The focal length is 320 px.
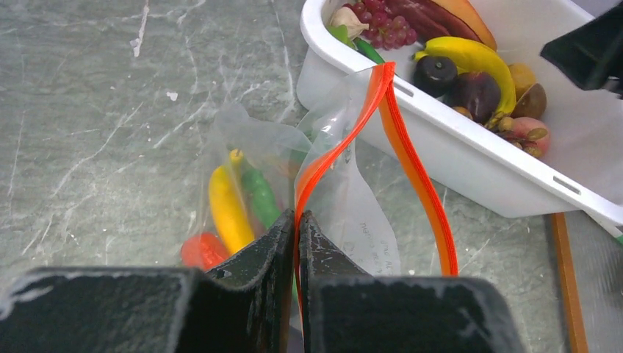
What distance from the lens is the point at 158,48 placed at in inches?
15.27

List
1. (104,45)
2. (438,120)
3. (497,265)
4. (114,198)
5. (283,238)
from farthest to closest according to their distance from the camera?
(497,265) > (104,45) > (114,198) > (438,120) > (283,238)

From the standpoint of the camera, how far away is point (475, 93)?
0.446 m

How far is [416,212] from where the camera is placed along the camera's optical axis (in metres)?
0.428

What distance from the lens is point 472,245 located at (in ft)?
1.443

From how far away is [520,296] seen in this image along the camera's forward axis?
43.8 centimetres

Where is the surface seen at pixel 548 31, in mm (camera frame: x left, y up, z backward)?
(-362, 224, -477)

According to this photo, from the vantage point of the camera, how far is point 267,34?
0.446 m

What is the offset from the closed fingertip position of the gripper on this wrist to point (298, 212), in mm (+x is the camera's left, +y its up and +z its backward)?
(-1, 3, 13)

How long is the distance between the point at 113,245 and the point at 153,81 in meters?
0.192

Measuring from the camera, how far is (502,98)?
0.478 m

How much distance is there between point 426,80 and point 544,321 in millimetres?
376

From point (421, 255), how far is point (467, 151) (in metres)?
0.149

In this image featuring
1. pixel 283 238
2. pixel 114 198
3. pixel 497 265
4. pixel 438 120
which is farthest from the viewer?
pixel 497 265

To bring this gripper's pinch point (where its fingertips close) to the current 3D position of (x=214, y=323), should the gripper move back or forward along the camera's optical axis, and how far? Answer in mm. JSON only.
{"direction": "back", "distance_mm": 111}

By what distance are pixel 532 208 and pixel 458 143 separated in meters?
0.161

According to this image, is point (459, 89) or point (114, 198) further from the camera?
point (459, 89)

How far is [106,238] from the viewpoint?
30.8 centimetres

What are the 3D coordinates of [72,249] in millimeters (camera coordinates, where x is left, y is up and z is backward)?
(225, -67, -296)

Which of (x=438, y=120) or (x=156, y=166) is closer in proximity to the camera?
(x=438, y=120)

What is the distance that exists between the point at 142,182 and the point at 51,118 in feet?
0.371

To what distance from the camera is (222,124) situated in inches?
14.87

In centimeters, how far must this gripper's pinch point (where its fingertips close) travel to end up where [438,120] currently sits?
20.6

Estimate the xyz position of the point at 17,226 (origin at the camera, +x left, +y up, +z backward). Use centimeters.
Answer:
(27.1, -4.4, -28.9)

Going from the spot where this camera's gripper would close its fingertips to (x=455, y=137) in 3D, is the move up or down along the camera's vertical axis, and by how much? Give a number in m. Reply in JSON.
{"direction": "up", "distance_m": 0.060}

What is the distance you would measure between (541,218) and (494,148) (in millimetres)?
284

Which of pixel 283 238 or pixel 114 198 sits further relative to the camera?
pixel 114 198
